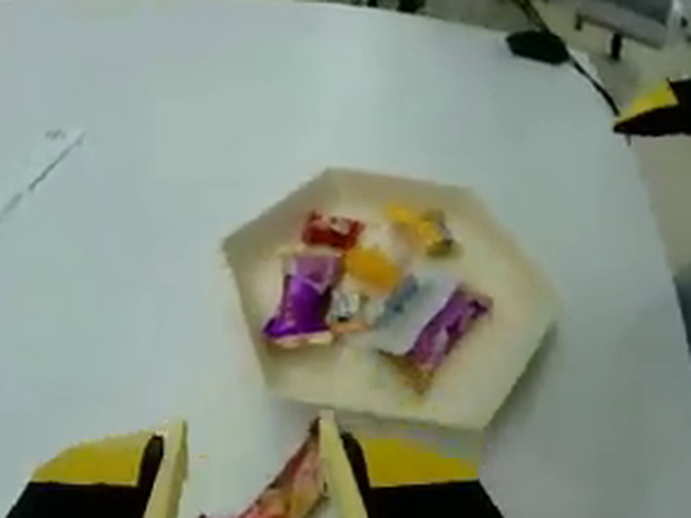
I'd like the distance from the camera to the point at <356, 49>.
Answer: 0.63 m
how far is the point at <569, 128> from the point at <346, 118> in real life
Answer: 0.26 m
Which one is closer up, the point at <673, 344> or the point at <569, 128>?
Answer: the point at <673, 344>
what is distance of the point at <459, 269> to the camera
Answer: 0.36 m
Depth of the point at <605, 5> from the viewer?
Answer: 2.18 m
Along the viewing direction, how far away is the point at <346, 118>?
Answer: 0.50 m
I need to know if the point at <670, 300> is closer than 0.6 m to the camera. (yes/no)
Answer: yes
